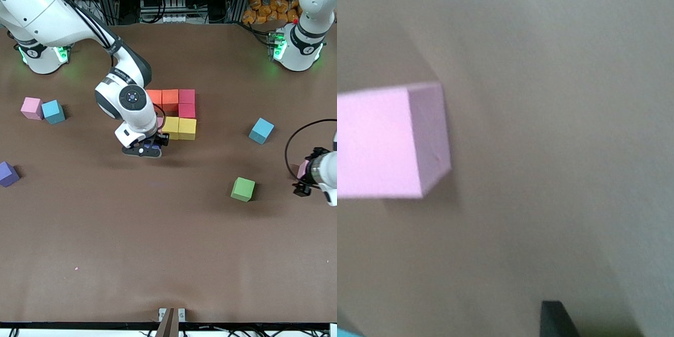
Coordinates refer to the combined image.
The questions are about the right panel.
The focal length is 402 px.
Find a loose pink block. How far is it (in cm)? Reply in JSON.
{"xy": [381, 139], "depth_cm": 22.7}
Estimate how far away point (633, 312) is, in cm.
27.4
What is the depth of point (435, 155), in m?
0.256
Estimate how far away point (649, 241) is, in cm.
25.9
